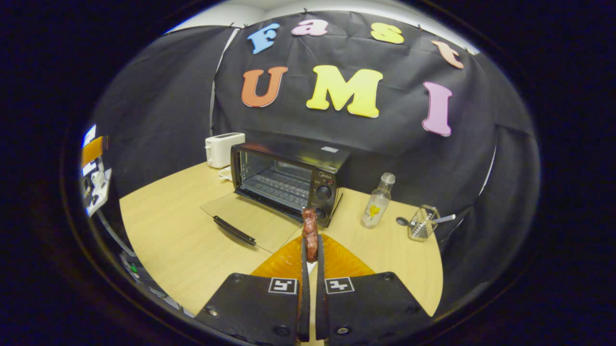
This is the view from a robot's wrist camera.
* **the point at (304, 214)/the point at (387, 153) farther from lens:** the point at (387, 153)
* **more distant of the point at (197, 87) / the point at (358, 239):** the point at (197, 87)
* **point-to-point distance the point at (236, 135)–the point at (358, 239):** 79.3 cm
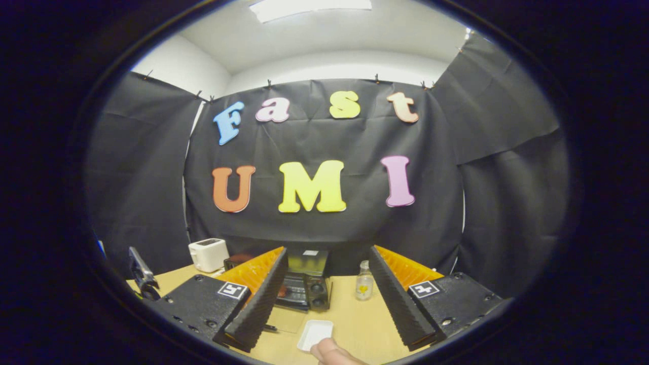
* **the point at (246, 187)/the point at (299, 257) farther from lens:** the point at (246, 187)
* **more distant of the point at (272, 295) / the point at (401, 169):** the point at (401, 169)
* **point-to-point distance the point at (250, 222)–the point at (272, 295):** 84.4 cm
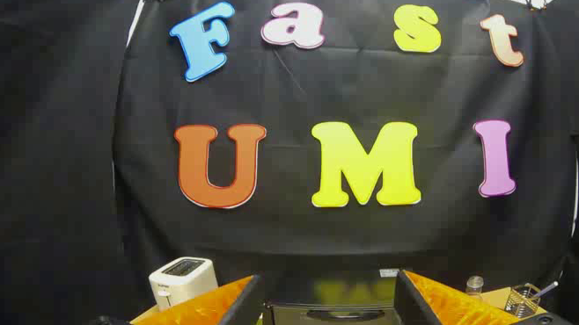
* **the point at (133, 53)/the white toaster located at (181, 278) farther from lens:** the point at (133, 53)
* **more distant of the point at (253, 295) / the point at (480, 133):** the point at (480, 133)
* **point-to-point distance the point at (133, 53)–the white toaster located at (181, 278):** 87.7 cm
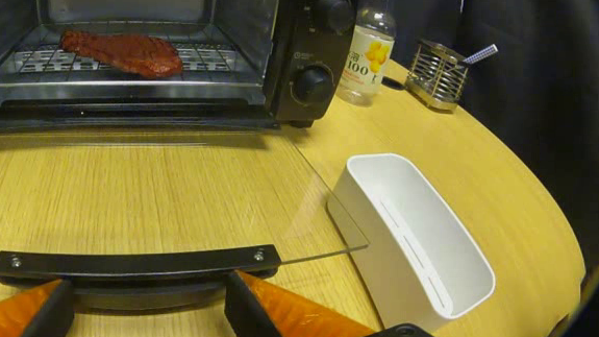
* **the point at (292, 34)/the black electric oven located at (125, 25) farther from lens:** the black electric oven located at (125, 25)
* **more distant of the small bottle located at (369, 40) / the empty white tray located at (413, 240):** the small bottle
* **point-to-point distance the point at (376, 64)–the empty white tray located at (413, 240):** 24.8 cm
